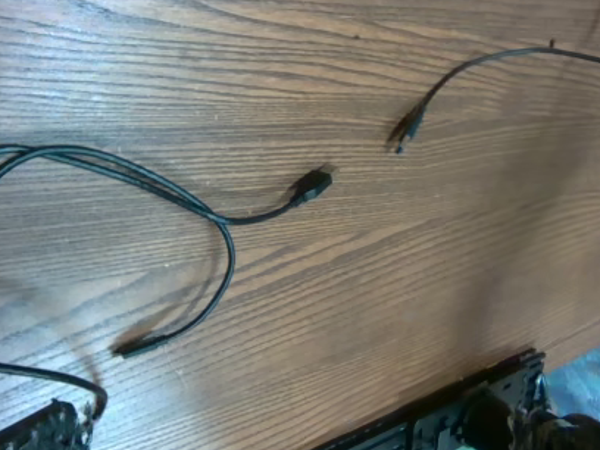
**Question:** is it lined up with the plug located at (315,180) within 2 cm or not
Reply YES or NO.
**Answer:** NO

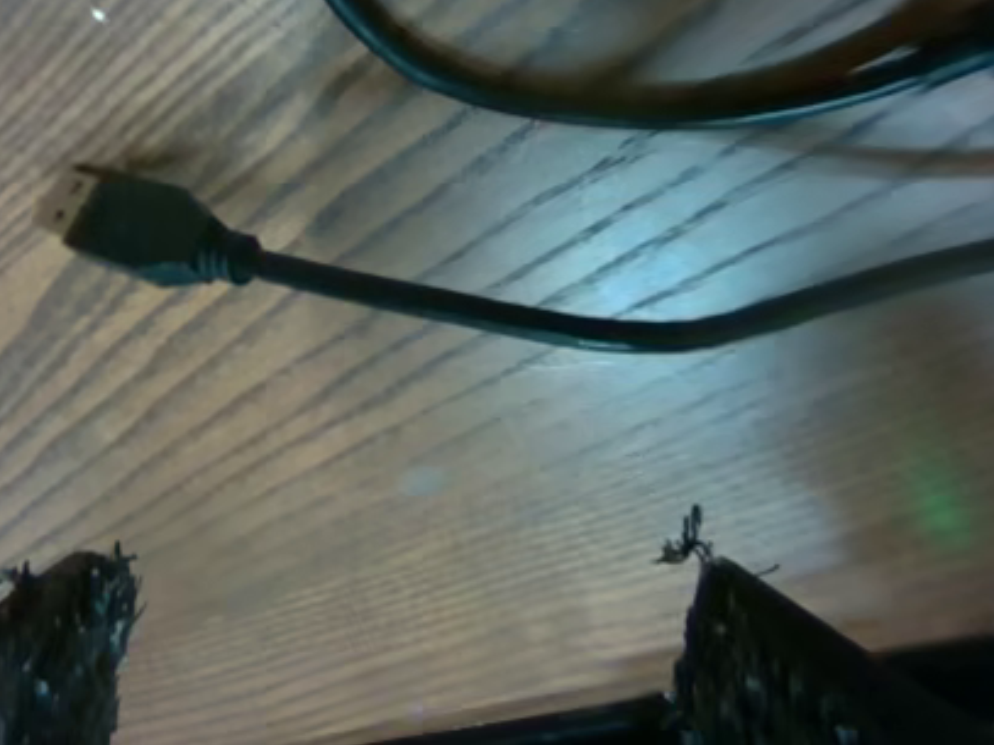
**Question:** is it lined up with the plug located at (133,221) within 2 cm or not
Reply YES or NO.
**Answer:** NO

